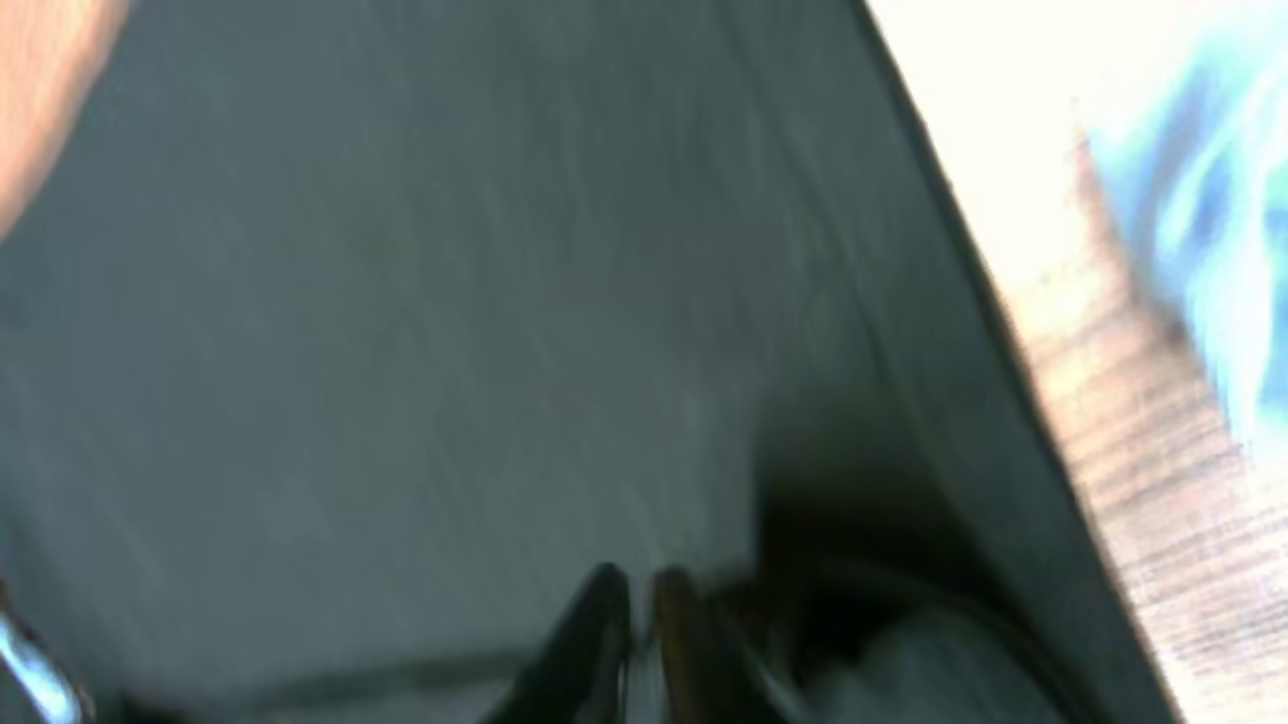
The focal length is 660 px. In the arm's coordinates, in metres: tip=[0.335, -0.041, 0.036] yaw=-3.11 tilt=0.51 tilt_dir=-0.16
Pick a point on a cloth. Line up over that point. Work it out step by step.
Cloth: at (1192, 147)
Going straight down, the gripper lands at: (746, 467)
Gap right in the picture ≈ 0.057 m
Gap up in the picture ≈ 0.063 m
Picture right, in the arm's axes = (cos(yaw), sin(yaw)) = (cos(-3.11), sin(-3.11)) = (-1.000, -0.032)
Picture up, in the arm's axes = (-sin(yaw), cos(yaw)) = (0.032, -1.000)
Move = gap right * picture right + gap up * picture up = 0.057 * (-1.000, -0.032) + 0.063 * (0.032, -1.000) = (-0.055, -0.065) m
Goal = tip + move = (0.335, -0.041) + (-0.055, -0.065) = (0.280, -0.106) m
Length of the move = sqrt((-0.055)^2 + (-0.065)^2) = 0.085 m
Lined up before the move (within 0.02 m)? 0.085 >= 0.02, so no
